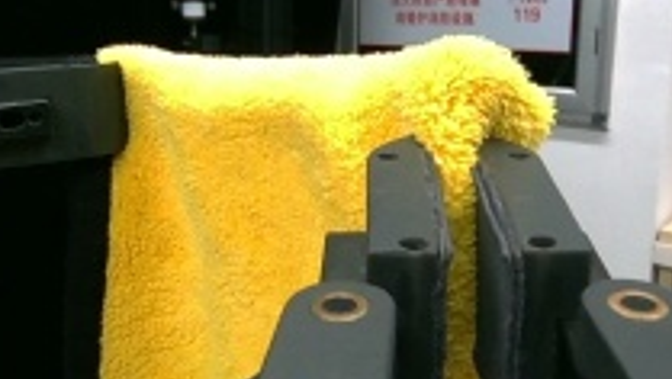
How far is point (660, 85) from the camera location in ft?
3.80

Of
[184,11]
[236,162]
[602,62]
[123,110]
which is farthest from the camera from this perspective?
[184,11]

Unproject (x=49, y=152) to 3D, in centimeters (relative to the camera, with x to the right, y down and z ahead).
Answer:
(-7.1, -1.0, 18.0)

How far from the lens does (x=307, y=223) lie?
0.462 ft

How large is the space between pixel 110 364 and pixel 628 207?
3.919 feet

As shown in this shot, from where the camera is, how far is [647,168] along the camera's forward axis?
1197mm

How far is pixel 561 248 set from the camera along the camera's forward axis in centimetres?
7.5

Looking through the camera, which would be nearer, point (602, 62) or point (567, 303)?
point (567, 303)

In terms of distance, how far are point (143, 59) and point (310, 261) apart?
2.95 inches

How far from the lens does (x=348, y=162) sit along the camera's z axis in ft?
0.40

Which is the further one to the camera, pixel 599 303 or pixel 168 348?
pixel 168 348

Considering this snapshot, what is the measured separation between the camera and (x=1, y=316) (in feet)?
4.48

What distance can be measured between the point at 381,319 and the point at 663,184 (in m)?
1.29

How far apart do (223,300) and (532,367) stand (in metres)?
0.10

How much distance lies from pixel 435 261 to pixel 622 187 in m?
1.27

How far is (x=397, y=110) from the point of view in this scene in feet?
0.37

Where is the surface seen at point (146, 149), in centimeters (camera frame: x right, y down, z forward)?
(-4.9, -1.1, 18.6)

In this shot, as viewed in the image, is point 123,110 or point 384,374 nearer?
point 384,374

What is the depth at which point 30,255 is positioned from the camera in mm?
1381

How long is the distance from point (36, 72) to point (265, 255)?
0.07 metres

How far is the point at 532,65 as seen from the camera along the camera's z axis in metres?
1.29

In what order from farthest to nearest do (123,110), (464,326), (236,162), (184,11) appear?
(184,11), (123,110), (236,162), (464,326)

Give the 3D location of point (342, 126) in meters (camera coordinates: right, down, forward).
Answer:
(0.001, -0.011, 0.121)
